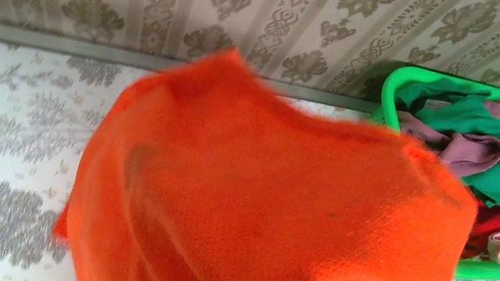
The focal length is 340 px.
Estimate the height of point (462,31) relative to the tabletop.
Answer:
147 millimeters
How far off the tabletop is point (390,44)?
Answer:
100 millimeters
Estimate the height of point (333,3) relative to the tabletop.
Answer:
132 millimeters
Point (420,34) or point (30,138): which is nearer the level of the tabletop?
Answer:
Point (30,138)
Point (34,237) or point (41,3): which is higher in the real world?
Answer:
Point (41,3)
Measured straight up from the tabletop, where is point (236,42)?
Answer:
38 millimeters
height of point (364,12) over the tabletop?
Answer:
132 millimeters
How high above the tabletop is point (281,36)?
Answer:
68 millimeters
